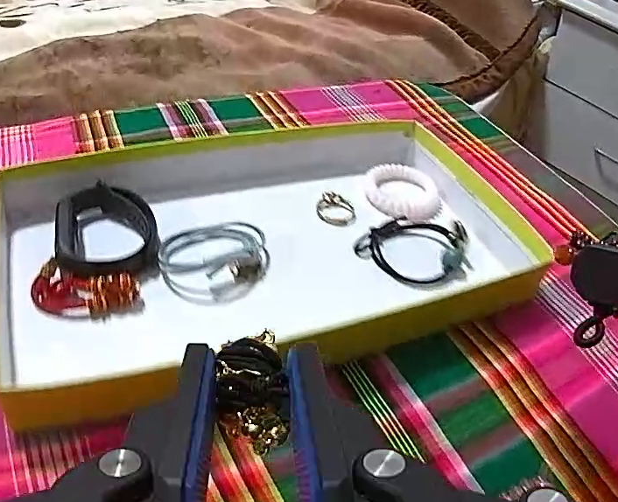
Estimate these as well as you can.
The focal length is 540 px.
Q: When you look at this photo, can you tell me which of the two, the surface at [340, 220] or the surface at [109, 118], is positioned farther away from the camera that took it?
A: the surface at [109, 118]
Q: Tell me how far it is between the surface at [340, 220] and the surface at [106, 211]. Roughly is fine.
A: 14 cm
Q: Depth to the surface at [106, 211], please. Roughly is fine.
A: 30 cm
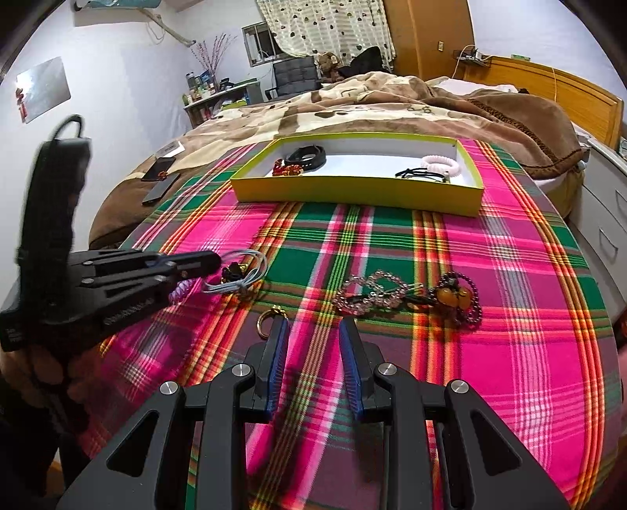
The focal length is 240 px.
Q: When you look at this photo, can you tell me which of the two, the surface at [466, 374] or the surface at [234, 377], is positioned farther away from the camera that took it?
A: the surface at [466, 374]
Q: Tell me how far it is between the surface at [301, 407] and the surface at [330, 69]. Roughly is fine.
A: 268 cm
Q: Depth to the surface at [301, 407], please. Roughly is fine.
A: 12 cm
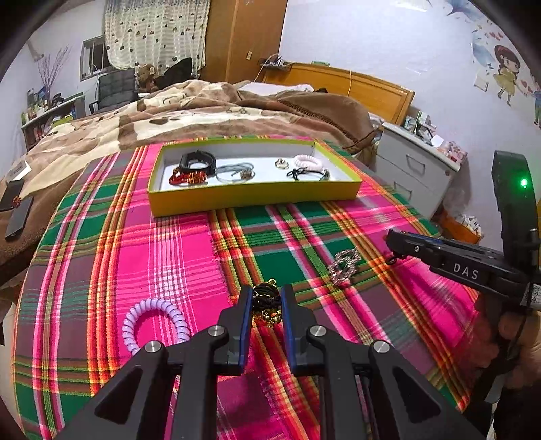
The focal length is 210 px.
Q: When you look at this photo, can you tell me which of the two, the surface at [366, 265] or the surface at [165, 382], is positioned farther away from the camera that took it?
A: the surface at [366, 265]
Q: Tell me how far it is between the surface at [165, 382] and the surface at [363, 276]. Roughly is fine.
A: 19 cm
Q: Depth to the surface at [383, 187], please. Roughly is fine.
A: 35 cm
